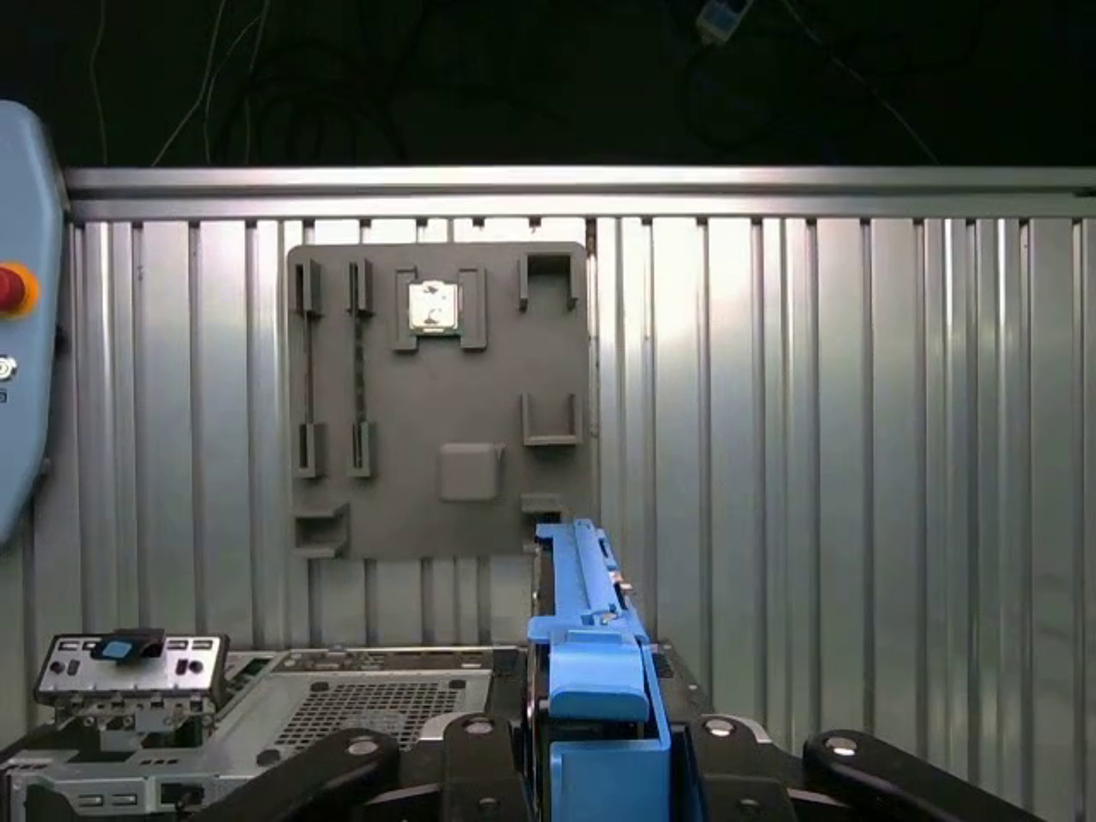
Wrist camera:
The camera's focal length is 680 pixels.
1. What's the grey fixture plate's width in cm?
Roughly 20.4 centimetres
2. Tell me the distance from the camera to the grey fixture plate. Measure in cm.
Roughly 46.7 centimetres
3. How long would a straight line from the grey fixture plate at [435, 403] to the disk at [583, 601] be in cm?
Roughly 31.2 centimetres
